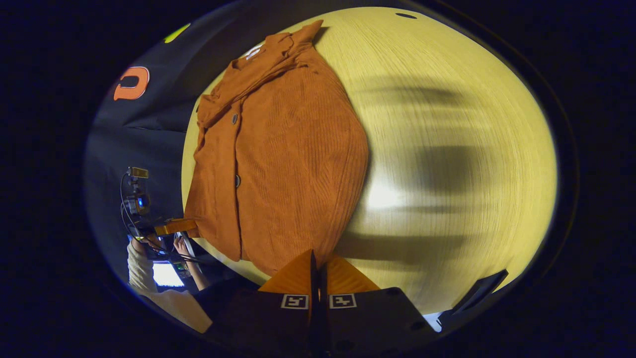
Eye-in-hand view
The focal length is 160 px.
In the real scene, the surface at (343, 217) and the surface at (188, 147) are separated by 28.2 inches, point to point.
In this image, the depth of the surface at (389, 243) is roughly 5.2 inches.
The distance between the lens and the surface at (292, 284) is 3.2 inches.
The surface at (274, 255) has a depth from the camera of 7.3 inches.
Looking at the surface at (188, 147) and the surface at (233, 180), the one further back is the surface at (188, 147).
The picture puts the surface at (256, 255) at a depth of 8.3 inches.
The surface at (343, 217) lies at roughly 5.4 inches from the camera.
